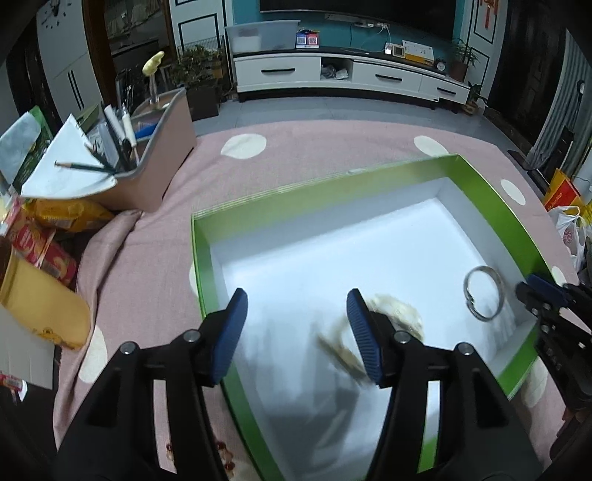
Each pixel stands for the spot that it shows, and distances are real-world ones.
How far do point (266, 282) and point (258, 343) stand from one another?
55 mm

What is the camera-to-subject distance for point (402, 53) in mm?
1303

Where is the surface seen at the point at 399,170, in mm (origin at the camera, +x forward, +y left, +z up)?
(190, -96, 60)

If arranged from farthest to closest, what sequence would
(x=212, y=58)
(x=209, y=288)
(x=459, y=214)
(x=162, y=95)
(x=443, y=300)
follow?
(x=212, y=58)
(x=162, y=95)
(x=459, y=214)
(x=443, y=300)
(x=209, y=288)

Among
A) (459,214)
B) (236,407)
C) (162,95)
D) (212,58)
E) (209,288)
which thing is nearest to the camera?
(236,407)

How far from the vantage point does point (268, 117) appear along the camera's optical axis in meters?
1.304

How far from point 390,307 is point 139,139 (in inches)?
13.08

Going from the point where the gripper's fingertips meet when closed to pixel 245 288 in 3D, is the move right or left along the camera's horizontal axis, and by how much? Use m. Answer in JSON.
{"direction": "left", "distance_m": 0.044}

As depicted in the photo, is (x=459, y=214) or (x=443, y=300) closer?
(x=443, y=300)

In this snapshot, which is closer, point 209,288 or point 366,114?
point 209,288

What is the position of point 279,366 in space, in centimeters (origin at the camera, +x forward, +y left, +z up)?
(15.3, 1.3, -10.0)

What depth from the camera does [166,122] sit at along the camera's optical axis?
23.8cm

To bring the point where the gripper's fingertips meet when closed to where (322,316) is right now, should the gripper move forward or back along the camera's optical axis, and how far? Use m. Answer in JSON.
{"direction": "forward", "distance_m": 0.046}

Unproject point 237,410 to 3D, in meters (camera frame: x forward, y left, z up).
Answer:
(0.087, 0.029, -0.089)

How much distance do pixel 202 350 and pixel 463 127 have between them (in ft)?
7.310

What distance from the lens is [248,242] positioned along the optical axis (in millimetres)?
188

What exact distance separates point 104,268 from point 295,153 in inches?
11.46

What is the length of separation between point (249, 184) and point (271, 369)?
0.682 feet

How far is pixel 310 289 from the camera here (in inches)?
7.50

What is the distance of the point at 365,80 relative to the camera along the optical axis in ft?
4.472

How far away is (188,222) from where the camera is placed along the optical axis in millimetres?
238

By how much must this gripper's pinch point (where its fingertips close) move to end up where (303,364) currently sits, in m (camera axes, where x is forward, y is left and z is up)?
(0.023, -0.006, -0.064)

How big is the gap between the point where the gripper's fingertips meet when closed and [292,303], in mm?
57

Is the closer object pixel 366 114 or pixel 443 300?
pixel 443 300

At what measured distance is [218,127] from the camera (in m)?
1.260

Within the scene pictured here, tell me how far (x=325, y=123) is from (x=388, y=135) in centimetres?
11.3

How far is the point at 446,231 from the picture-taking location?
22.3 cm
